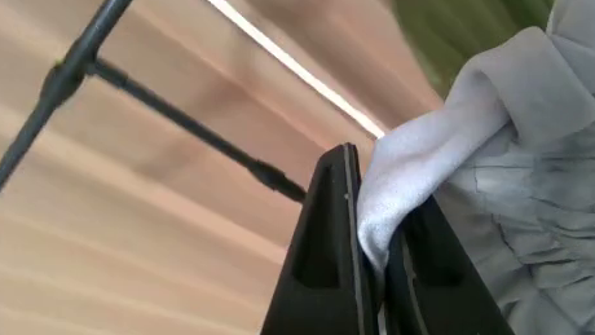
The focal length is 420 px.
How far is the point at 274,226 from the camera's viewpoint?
1096 millimetres

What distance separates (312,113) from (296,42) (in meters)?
0.177

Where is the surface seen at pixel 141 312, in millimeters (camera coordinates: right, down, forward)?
(-444, 416, 1236)

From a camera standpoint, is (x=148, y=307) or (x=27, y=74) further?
(x=148, y=307)

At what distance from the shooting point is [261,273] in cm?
123.7

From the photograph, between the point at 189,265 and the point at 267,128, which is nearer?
the point at 267,128

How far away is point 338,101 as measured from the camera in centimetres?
86.6

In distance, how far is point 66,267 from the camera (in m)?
1.072

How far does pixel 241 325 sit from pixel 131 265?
0.446m

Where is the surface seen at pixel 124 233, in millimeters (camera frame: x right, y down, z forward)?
(-411, 158, 1041)

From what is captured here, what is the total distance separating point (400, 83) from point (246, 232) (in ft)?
1.715

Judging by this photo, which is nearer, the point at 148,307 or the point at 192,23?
the point at 192,23

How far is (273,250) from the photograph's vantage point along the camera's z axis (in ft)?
3.808

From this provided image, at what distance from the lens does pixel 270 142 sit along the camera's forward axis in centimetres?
94.2

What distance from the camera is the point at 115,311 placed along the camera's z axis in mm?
1207

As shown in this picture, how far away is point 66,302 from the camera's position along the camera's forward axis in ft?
3.767

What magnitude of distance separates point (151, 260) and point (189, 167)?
1.057ft

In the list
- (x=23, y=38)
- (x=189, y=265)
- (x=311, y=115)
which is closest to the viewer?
(x=23, y=38)

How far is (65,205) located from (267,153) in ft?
1.499

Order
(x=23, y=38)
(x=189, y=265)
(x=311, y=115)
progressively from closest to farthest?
(x=23, y=38), (x=311, y=115), (x=189, y=265)

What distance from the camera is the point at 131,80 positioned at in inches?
20.23

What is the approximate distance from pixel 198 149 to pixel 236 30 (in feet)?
0.986

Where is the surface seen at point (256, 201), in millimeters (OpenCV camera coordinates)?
(-97, 81, 1048)
